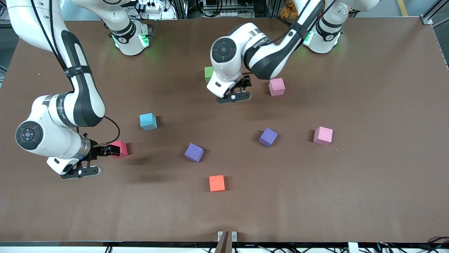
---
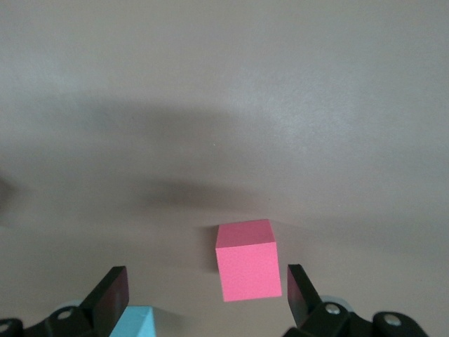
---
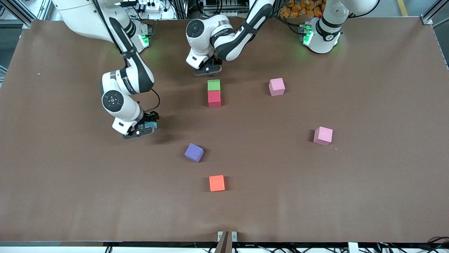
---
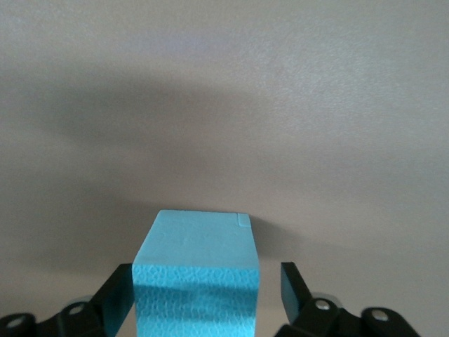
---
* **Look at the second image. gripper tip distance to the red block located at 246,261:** 10 centimetres
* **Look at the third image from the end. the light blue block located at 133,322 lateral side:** left
